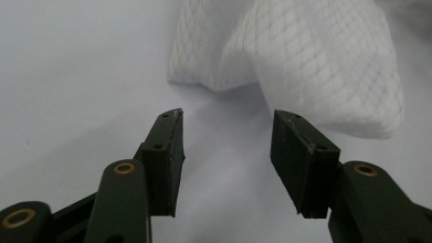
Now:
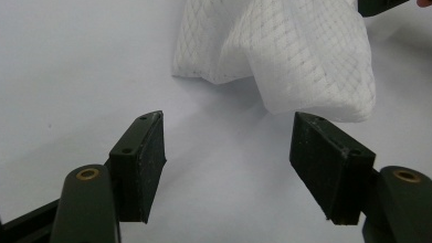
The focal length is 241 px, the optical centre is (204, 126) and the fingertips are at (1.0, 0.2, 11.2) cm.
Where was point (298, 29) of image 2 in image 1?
[312, 29]
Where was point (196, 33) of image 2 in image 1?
[193, 34]
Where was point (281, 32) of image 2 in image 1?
[292, 34]
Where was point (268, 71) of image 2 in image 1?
[276, 80]
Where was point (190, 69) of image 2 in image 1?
[188, 74]
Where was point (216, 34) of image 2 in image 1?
[216, 35]
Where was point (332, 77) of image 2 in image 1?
[352, 87]
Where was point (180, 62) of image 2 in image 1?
[177, 66]
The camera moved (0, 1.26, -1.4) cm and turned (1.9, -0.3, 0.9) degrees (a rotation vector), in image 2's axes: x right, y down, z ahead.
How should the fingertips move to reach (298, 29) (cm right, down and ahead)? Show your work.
In image 1: (312, 29)
Lens distortion: small
With the camera's turn undone = (312, 29) rotated by (-1.9, 0.3, -0.9) degrees = (311, 36)
Parallax in x = 311 - 298 = 13 px
Pixels from centre = 311 - 204 = 107 px
Depth = (focal length * move right - pixels from centre * move ahead) / parallax = (241 * 0 - 107 * (-1.4)) / 13 = (0 - (-149.8)) / 13 = 149.8 / 13 = 11.5 cm
Right of the camera = (x - centre x) * depth / focal length = (298 - 204) * 11.5 / 241 = 4.5 cm
Down from the camera = (y - centre y) * depth / focal length = (29 - 126) * 11.5 / 241 = -4.6 cm
Offset = (right, down, depth) - fingertips = (4.5, -4.6, 11.5) - (1.0, 0.2, 11.2) = (3.5, -4.8, 0.3) cm
If I closed now, would that point be between the fingertips? no
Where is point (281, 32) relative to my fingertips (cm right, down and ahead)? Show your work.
In image 1: (292, 34)
Lens distortion: small
With the camera's turn undone = (292, 34) rotated by (-1.9, 0.3, -0.9) degrees = (291, 42)
Parallax in x = 291 - 281 = 10 px
Pixels from centre = 291 - 204 = 87 px
Depth = (focal length * move right - pixels from centre * move ahead) / parallax = (241 * 0 - 87 * (-1.4)) / 10 = (0 - (-121.8)) / 10 = 121.8 / 10 = 12.2 cm
Right of the camera = (x - centre x) * depth / focal length = (281 - 204) * 12.2 / 241 = 3.9 cm
Down from the camera = (y - centre y) * depth / focal length = (32 - 126) * 12.2 / 241 = -4.8 cm
Offset = (right, down, depth) - fingertips = (3.9, -4.8, 12.2) - (1.0, 0.2, 11.2) = (2.9, -5.0, 1.0) cm
If I closed now, would that point be between the fingertips? no
